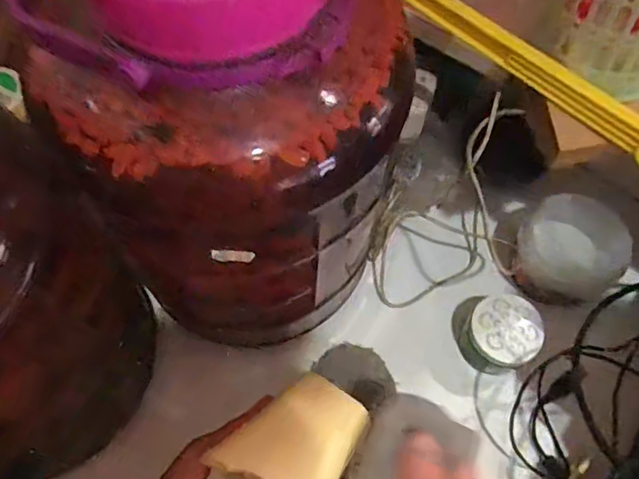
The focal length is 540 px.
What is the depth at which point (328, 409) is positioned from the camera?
1.104 ft

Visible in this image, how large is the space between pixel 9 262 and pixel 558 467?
474 mm

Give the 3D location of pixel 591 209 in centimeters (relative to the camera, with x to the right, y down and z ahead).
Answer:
(25.2, -2.7, 49.1)

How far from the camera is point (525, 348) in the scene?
45.5 centimetres

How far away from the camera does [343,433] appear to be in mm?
331

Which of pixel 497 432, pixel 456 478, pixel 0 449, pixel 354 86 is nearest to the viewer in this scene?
pixel 354 86

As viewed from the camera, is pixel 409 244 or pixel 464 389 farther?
pixel 409 244

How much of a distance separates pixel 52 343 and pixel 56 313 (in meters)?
0.027

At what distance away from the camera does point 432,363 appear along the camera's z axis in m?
0.506

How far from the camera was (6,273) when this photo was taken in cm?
40.1

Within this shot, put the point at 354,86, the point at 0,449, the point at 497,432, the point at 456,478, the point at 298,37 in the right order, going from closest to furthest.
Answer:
the point at 298,37, the point at 354,86, the point at 456,478, the point at 0,449, the point at 497,432

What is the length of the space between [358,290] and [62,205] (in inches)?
10.94

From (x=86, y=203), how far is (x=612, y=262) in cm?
45.6

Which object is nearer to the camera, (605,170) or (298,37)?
(298,37)

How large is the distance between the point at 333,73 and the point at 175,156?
9.1cm

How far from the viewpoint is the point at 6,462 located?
0.426 meters

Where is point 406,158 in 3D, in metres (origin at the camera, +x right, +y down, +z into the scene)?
(0.078, -0.073, 0.480)

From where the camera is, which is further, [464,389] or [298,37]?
[464,389]

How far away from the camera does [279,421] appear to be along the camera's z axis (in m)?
0.322

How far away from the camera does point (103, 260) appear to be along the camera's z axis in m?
0.445

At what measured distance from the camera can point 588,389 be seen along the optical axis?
46.9 cm

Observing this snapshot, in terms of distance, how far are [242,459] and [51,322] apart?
226mm

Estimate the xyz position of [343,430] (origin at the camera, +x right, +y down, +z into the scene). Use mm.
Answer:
(15, 119, 331)
